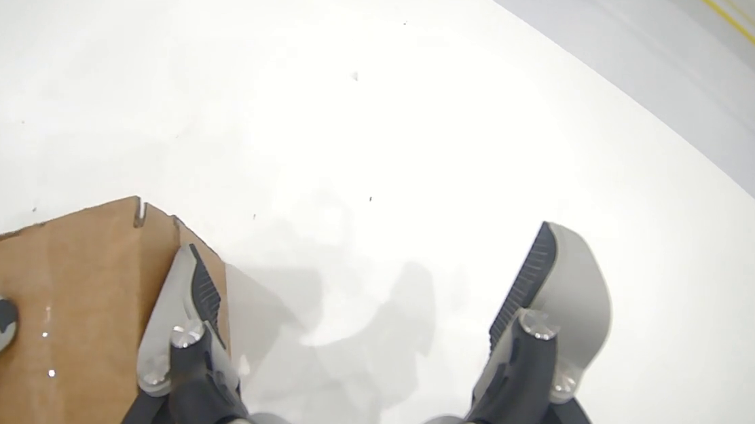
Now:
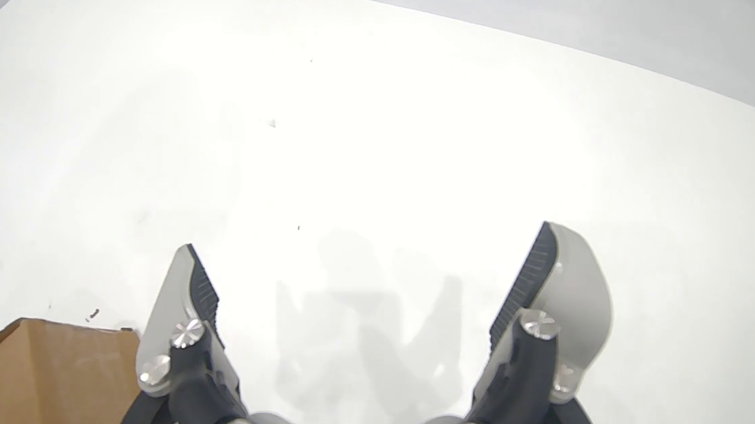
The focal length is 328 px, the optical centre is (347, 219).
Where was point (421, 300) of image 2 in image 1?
[488, 307]
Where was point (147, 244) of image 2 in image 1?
[185, 168]
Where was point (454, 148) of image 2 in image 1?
[535, 164]
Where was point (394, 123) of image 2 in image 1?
[481, 119]
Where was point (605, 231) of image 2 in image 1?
[648, 281]
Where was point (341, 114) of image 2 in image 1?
[430, 91]
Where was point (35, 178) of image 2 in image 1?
[38, 43]
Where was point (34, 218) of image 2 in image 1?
[29, 92]
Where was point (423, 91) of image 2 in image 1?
[513, 97]
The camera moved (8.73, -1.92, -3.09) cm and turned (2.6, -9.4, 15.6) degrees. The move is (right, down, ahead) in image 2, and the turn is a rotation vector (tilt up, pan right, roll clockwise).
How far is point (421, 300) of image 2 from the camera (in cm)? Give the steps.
Same point in image 1: (488, 307)
Lens distortion: small
With the camera's turn undone = (488, 307) rotated by (-2.6, 9.4, -15.6) degrees = (582, 279)
Shift in x = 582 − 421 = 161 px
Pixels from centre = 582 − 347 = 235 px
Depth = (focal length × move right − pixels from centre × move ahead) ÷ shift = (328 × 8.73 − 235 × (-3.09)) ÷ 161 = (2863.44 − (-726.15)) ÷ 161 = 3589.59 ÷ 161 = 22.3 cm
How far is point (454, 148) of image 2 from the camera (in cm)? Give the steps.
Same point in image 1: (535, 164)
Lens distortion: small
With the camera's turn undone = (535, 164) rotated by (-2.6, 9.4, -15.6) degrees = (588, 113)
Shift in x = 588 − 454 = 134 px
Pixels from centre = 588 − 347 = 241 px
Depth = (focal length × move right − pixels from centre × move ahead) ÷ shift = (328 × 8.73 − 241 × (-3.09)) ÷ 134 = (2863.44 − (-744.69)) ÷ 134 = 3608.13 ÷ 134 = 26.9 cm
